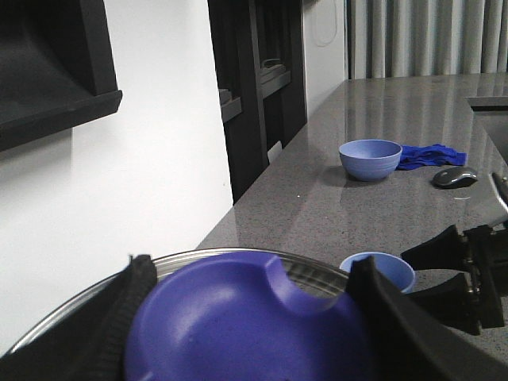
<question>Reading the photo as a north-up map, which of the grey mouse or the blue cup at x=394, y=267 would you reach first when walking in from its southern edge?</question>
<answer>the blue cup</answer>
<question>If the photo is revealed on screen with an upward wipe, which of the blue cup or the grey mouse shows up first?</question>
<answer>the blue cup</answer>
